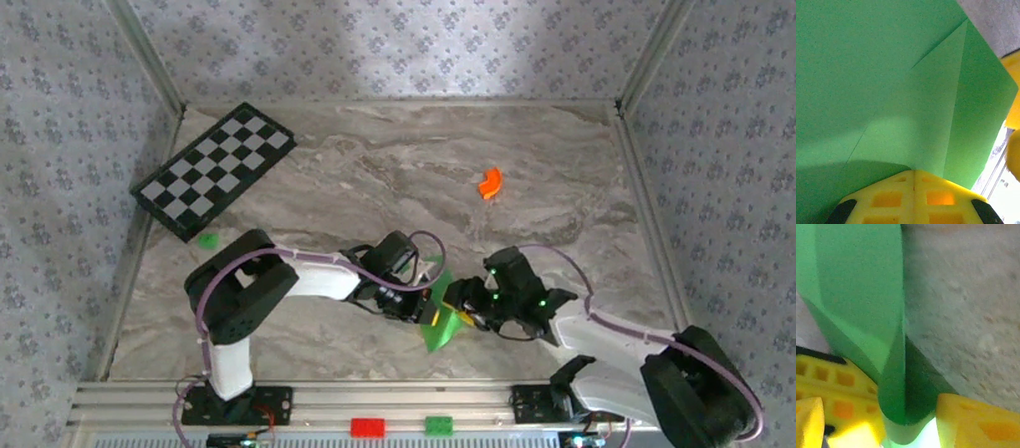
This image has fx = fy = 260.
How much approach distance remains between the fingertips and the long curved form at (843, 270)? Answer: 5.3 centimeters
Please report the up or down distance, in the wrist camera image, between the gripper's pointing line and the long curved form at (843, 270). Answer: 3.5 centimeters up
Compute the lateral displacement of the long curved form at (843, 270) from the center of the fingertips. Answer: 1.7 centimeters left
